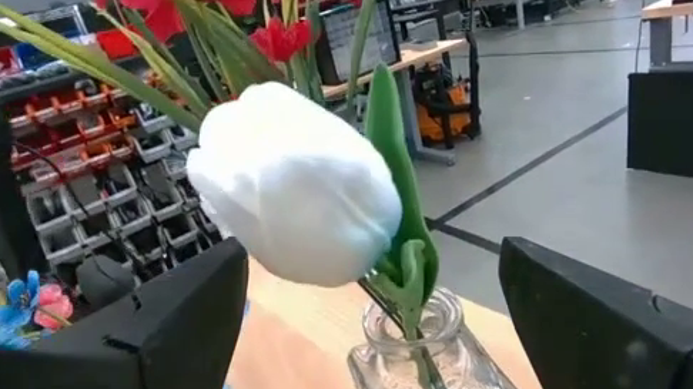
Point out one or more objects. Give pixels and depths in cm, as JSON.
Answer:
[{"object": "white bud", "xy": [294, 203], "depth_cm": 11.2}]

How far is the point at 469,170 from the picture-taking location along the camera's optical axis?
2.90 m

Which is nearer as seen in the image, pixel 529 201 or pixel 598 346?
pixel 598 346

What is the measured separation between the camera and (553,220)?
2.22 m

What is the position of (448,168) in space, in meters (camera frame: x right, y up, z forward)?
(0.651, 0.168, 2.995)

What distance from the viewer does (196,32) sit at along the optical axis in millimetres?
173

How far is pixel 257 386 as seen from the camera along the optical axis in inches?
14.47

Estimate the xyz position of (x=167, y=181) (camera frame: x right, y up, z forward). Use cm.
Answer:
(-86.8, 6.3, 219.0)

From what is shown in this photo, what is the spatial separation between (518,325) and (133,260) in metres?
2.33

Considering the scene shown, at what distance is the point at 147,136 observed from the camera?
2.08 m

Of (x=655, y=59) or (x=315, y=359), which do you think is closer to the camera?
(x=315, y=359)

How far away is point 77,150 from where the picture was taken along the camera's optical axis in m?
2.00

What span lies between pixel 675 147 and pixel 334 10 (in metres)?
1.80

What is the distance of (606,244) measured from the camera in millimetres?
1975

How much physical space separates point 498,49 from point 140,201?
450.8 cm

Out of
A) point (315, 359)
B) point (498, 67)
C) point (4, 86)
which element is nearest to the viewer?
point (315, 359)

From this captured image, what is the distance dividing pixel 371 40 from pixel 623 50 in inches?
119.81

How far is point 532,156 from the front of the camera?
2862mm
